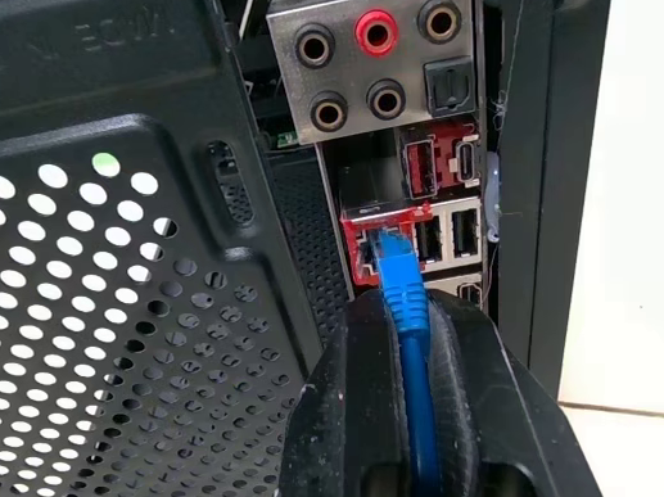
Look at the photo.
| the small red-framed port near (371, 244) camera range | 12 centimeters. |
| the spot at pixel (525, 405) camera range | 6 centimeters. |
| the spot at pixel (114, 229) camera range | 11 centimeters. |
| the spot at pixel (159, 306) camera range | 12 centimeters. |
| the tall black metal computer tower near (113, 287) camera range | 12 centimeters. |
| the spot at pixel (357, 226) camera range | 12 centimeters. |
